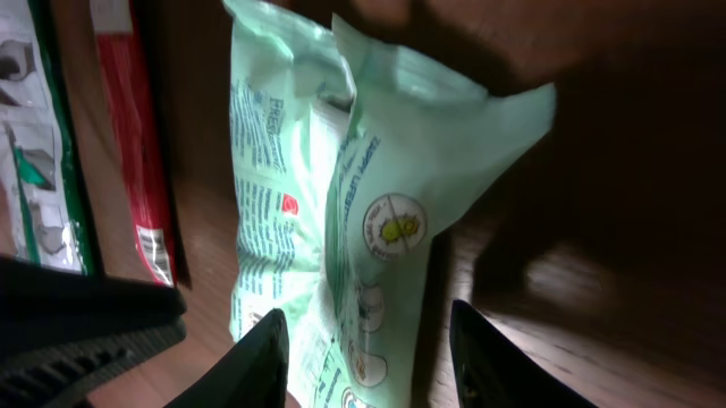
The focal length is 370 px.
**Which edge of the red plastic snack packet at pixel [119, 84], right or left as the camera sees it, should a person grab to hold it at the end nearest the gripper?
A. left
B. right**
B. right

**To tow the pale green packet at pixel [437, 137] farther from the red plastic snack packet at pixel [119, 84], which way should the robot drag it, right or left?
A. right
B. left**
A. right

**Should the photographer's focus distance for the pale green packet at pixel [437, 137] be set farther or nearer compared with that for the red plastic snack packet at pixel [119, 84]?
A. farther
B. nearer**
B. nearer

